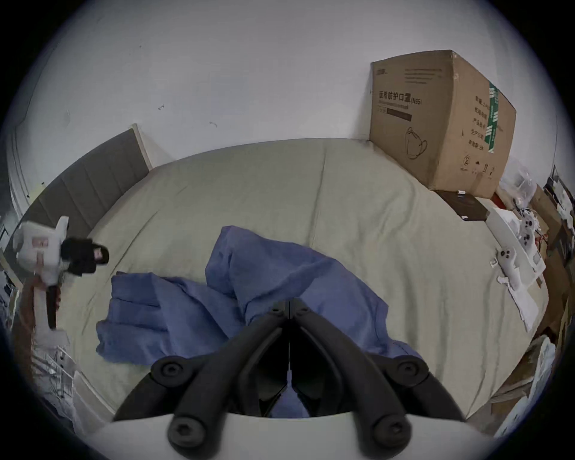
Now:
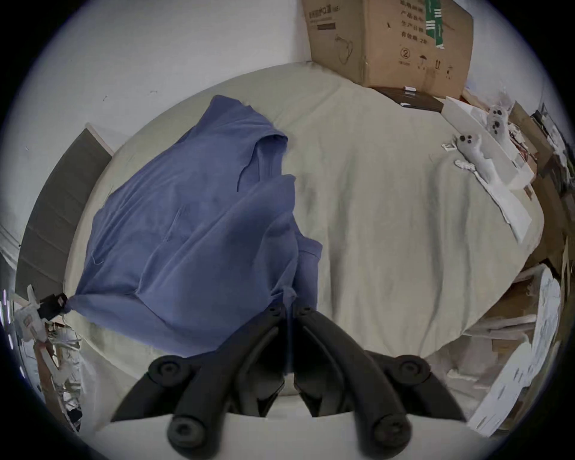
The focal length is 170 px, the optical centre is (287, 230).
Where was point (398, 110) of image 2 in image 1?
[460, 225]
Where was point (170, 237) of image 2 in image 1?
hidden
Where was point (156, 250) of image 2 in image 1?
hidden
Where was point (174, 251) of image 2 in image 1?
hidden
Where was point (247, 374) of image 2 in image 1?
on the gripper
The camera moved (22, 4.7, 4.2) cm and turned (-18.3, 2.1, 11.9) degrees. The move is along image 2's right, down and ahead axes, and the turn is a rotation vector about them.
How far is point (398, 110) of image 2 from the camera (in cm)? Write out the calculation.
In image 1: (460, 225)
Lens distortion: too large to triangulate
Estimated depth ≈ 23.9 cm
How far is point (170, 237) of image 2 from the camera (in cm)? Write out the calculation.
In image 1: hidden, so can't triangulate
Estimated depth ≈ 19.5 cm
